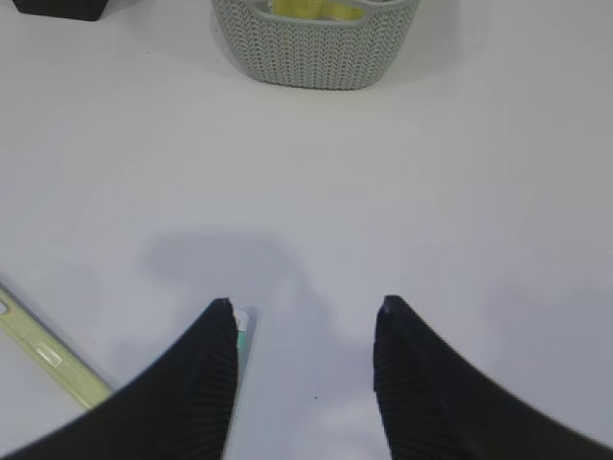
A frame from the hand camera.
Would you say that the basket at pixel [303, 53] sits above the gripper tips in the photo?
yes

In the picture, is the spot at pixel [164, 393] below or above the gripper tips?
below

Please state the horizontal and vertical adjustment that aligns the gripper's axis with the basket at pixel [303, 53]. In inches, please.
right 0.2in, then up 1.5in

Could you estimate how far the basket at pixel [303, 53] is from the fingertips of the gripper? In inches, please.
10.0in

